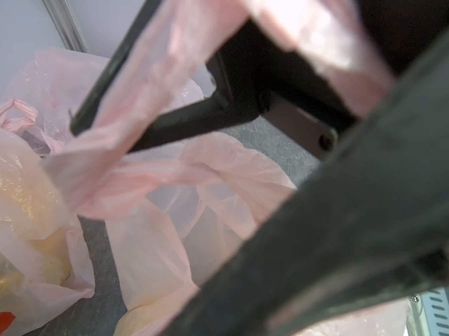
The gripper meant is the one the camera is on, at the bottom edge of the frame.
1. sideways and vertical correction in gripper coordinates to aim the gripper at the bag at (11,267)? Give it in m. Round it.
left: 0.24 m; down: 0.07 m
